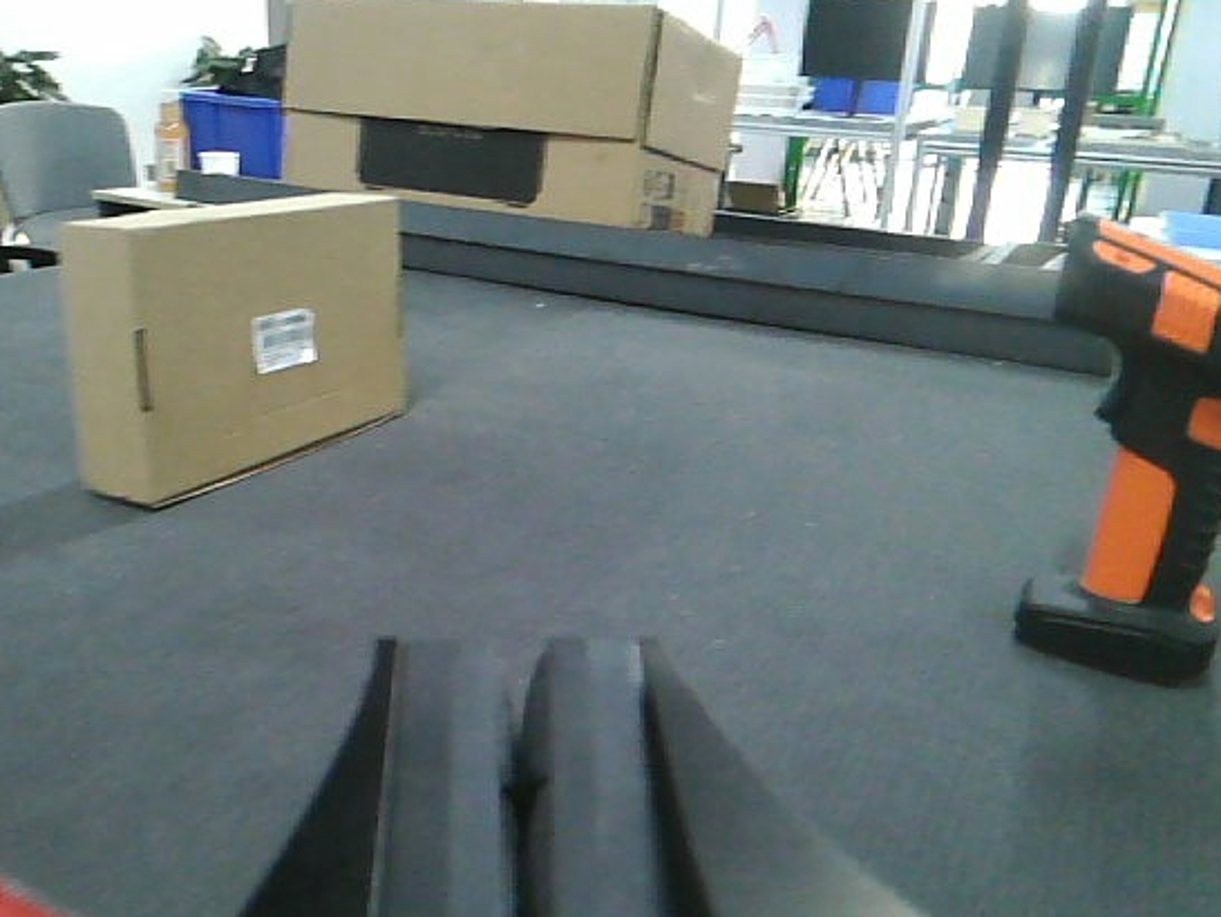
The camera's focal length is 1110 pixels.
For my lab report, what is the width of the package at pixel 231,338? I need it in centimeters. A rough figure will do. 15cm.
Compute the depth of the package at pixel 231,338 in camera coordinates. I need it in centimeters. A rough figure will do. 61cm.
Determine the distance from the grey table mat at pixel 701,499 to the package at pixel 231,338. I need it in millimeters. 278mm.
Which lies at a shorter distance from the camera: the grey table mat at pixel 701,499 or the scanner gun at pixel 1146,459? The scanner gun.
